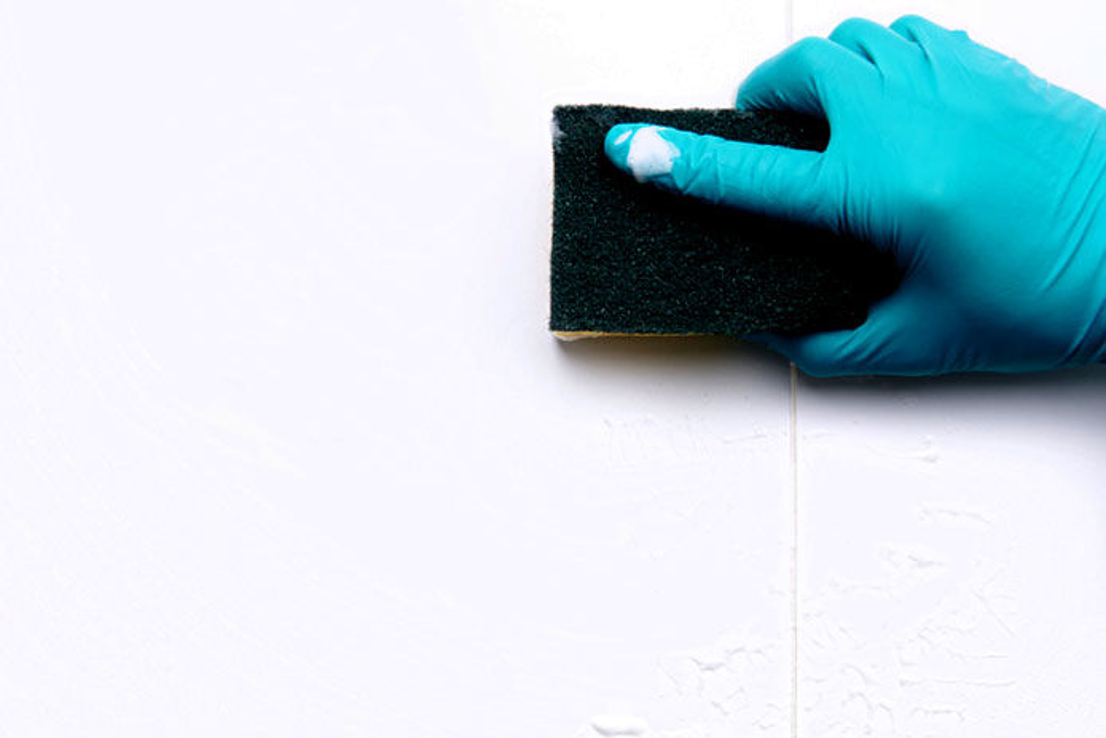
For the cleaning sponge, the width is seven centimetres.
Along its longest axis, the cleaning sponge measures ten centimetres.
